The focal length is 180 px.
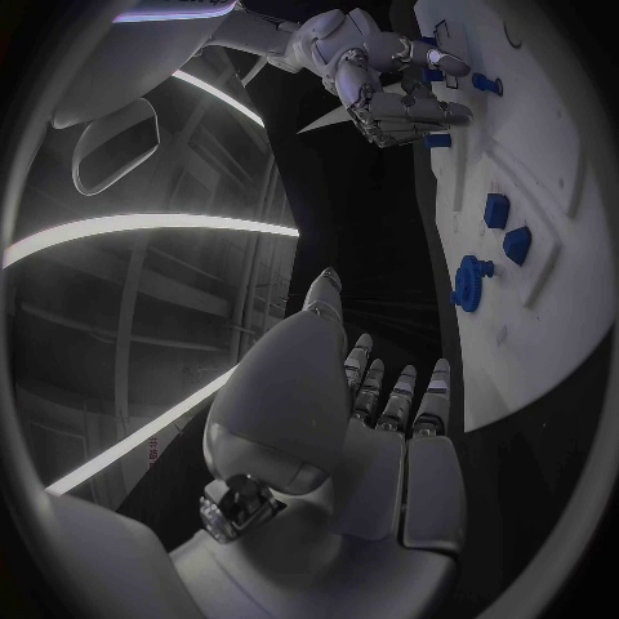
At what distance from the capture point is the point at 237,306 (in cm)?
268.2

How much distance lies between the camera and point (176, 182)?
1.666m

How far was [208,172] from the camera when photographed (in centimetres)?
208.9

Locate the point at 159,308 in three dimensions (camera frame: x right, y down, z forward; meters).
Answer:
(-1.946, -0.024, 1.751)

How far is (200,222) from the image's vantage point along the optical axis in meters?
1.700

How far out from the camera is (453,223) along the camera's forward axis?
239mm

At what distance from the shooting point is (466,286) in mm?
181

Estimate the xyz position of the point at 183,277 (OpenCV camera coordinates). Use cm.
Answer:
(-180.2, -37.5, 208.1)

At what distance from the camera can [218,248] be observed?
2588mm

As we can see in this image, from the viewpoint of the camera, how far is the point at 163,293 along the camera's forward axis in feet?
5.452

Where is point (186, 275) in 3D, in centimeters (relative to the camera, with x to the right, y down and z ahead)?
(-178.1, -40.7, 211.3)

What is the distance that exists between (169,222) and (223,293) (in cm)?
154.1

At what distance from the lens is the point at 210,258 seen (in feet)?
8.122

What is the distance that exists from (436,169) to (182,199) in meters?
2.744
